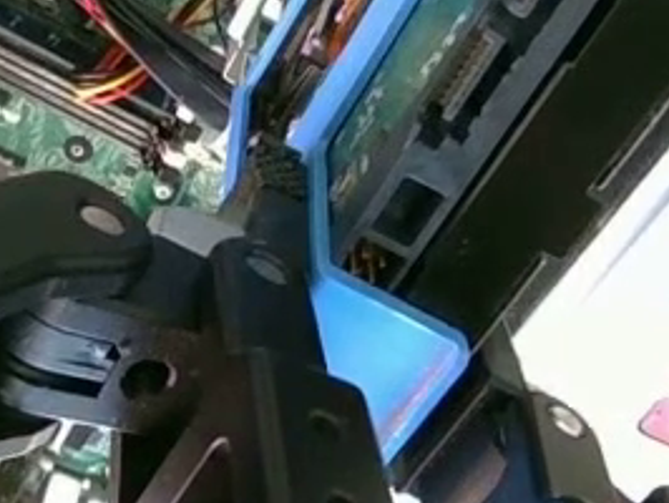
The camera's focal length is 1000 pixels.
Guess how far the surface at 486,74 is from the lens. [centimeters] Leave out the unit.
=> 12.9
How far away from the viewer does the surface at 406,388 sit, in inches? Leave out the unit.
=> 5.1
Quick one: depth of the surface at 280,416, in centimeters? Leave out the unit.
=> 8.6
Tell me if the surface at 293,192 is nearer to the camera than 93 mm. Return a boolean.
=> False
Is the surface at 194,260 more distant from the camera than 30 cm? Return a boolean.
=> False
